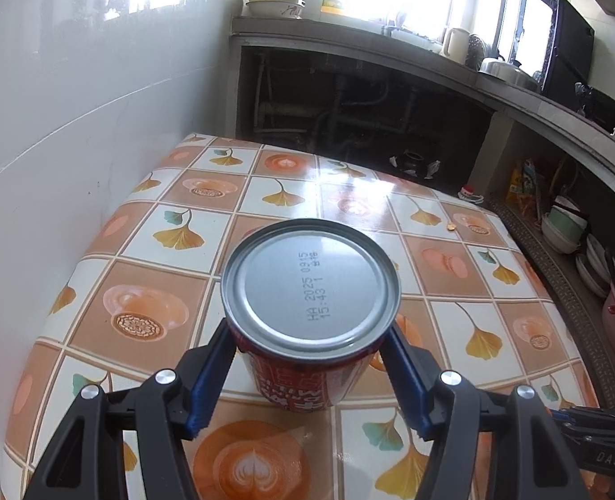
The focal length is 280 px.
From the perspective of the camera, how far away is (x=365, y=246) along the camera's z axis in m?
0.104

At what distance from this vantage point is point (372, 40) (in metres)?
0.718

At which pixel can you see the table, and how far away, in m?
(148,296), 0.187 m

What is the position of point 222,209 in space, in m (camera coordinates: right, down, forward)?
(-0.095, -0.045, 0.294)

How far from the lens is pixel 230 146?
1.448 ft

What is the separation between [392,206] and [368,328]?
0.306 meters

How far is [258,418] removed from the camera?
139 millimetres

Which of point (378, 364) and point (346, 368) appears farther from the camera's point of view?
point (378, 364)

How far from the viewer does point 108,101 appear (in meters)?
0.230

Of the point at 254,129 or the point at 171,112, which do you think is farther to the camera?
the point at 254,129

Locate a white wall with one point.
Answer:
(36,157)

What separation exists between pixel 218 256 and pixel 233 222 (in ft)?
0.174

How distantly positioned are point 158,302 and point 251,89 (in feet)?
3.862

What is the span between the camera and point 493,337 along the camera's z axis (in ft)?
0.691

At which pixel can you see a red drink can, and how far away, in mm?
[309, 282], 91 mm

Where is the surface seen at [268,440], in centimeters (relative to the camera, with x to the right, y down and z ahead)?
(-2.2, 11.0, 13.0)

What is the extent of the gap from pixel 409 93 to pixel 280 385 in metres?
1.329

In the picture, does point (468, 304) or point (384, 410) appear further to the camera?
point (468, 304)

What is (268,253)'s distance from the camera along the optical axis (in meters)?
0.099

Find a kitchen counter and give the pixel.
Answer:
(349,46)

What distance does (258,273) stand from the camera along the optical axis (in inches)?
3.64
